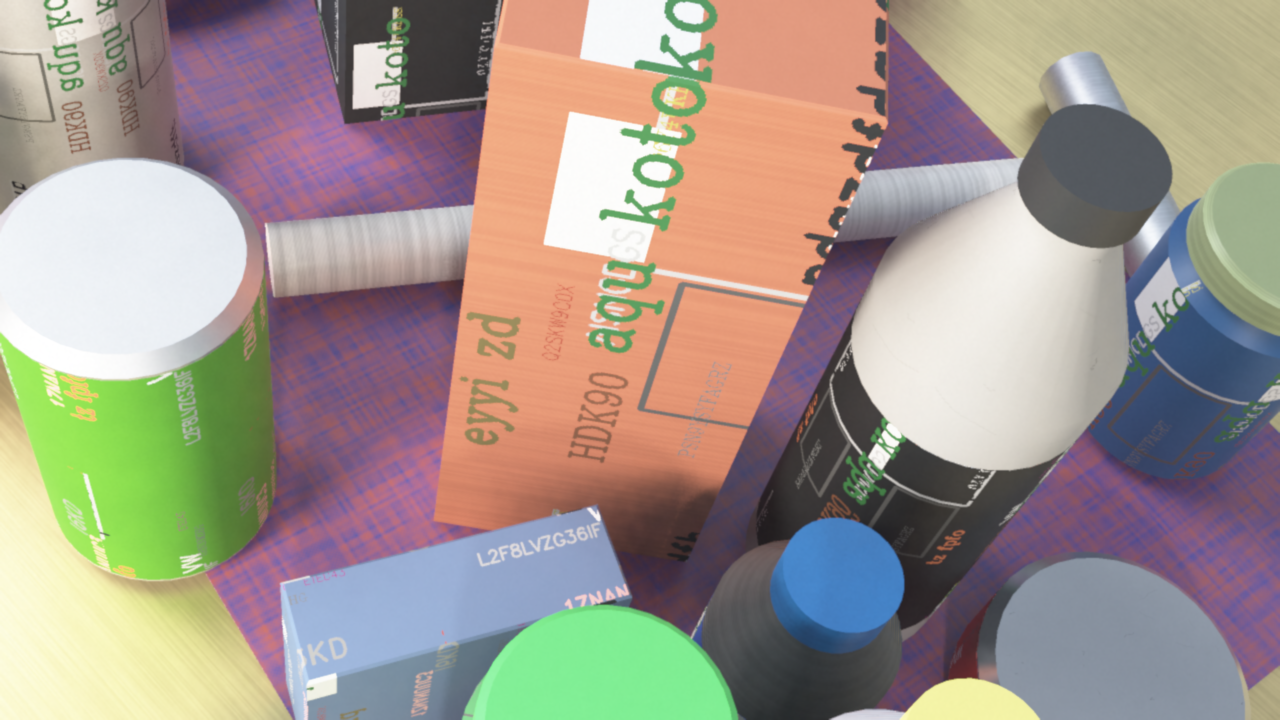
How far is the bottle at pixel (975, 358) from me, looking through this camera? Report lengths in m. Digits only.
0.358

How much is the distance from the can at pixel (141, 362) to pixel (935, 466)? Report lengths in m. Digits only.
0.194

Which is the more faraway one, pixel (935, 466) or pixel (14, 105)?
pixel (14, 105)

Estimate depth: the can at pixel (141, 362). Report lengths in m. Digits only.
0.358

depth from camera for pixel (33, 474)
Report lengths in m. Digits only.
0.468

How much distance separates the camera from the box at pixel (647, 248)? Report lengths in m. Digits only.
0.355

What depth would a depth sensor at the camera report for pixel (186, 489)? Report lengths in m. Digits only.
0.411

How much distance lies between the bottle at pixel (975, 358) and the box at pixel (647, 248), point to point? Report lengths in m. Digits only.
0.080

